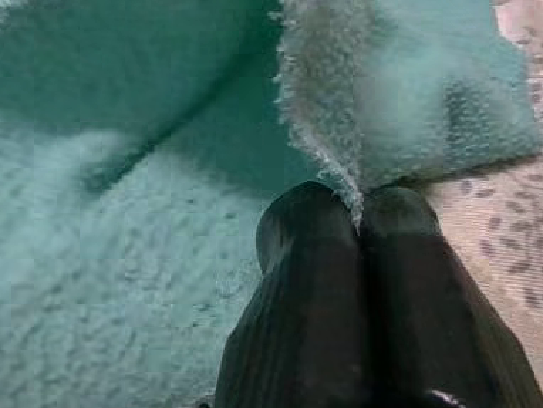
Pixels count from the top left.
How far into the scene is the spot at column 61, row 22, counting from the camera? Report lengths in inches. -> approx. 3.5 inches
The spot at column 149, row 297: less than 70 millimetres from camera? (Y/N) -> N
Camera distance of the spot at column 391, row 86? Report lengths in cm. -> approx. 13.6 centimetres
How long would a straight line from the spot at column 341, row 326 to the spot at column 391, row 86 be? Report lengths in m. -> approx. 0.086 metres
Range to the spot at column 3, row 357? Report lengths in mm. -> approx. 91 millimetres
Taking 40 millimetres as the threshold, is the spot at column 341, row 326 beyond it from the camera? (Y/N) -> Y
